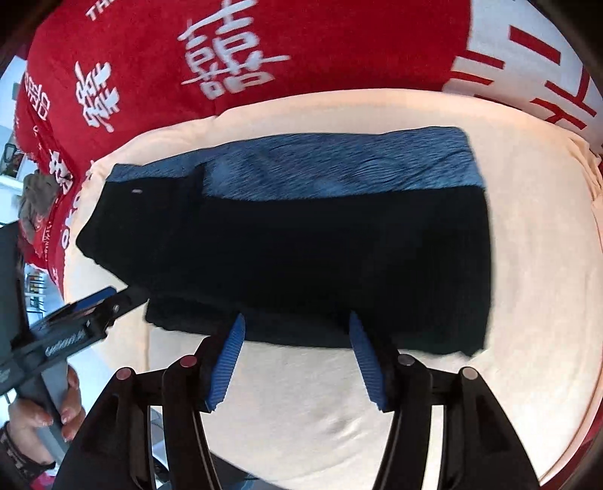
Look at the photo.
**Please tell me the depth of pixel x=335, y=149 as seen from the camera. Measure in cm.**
I'd say 15.8 centimetres.

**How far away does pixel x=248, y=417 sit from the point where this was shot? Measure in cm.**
Depth: 19.8 centimetres.

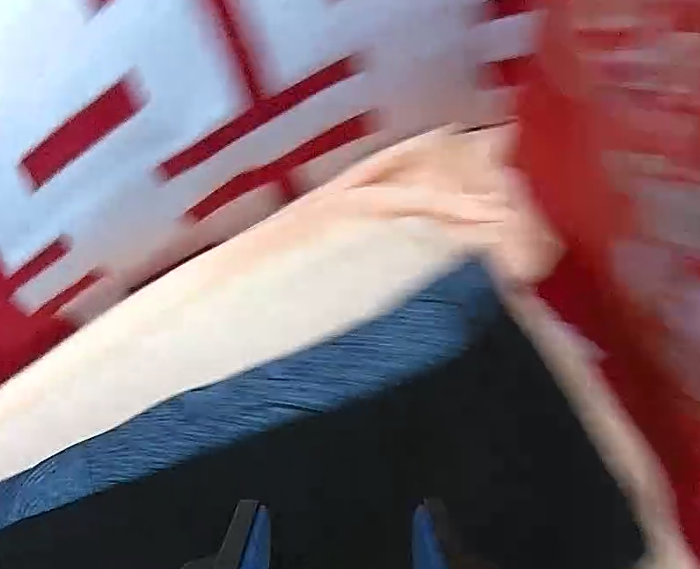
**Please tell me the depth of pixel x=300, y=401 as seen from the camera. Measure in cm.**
I'd say 27.6 centimetres.

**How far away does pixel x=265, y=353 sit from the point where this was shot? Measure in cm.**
Depth: 30.0 centimetres.

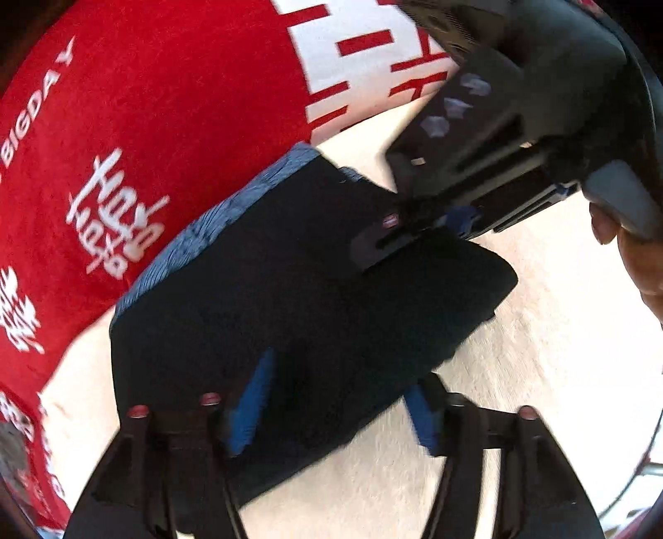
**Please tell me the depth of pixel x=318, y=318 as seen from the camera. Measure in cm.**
I'd say 13.1 centimetres.

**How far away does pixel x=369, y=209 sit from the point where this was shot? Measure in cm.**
Depth: 15.1 centimetres.

